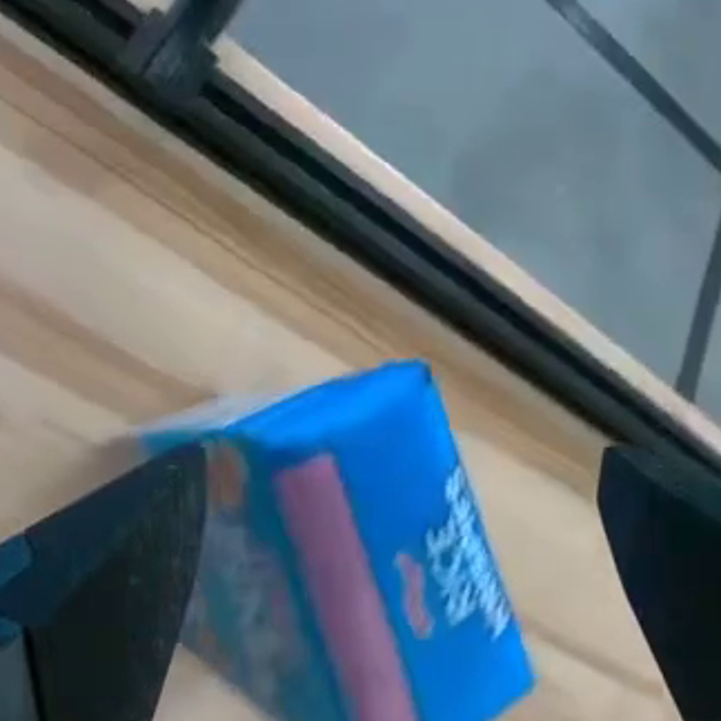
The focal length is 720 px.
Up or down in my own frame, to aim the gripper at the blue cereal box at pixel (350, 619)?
down

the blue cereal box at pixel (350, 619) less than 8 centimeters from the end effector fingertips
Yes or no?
yes

